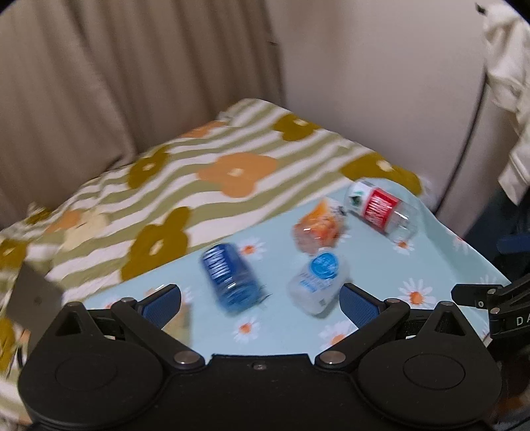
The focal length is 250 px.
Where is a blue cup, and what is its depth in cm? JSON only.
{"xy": [229, 278], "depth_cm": 31.6}
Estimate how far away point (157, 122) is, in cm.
124.9
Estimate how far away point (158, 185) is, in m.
0.919
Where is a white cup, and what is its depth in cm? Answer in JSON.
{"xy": [318, 282], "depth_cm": 29.0}
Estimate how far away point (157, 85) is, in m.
1.099
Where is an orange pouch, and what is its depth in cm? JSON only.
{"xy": [318, 225], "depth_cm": 35.5}
